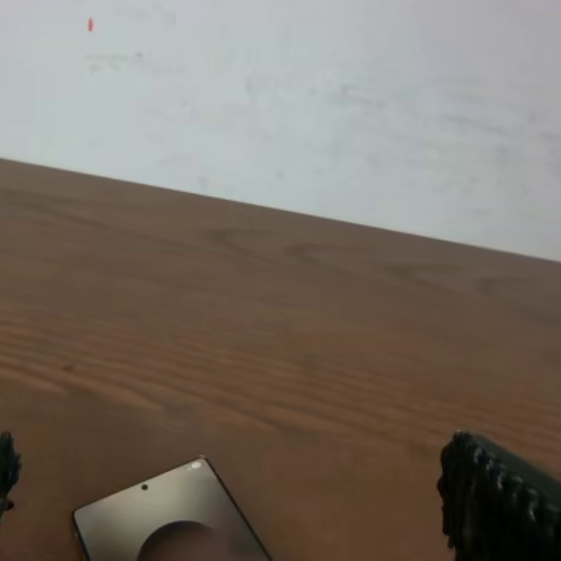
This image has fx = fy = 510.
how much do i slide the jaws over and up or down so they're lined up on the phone 2.8 cm to the left / 14.1 cm down.
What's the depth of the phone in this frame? Approx. 24.6 cm.
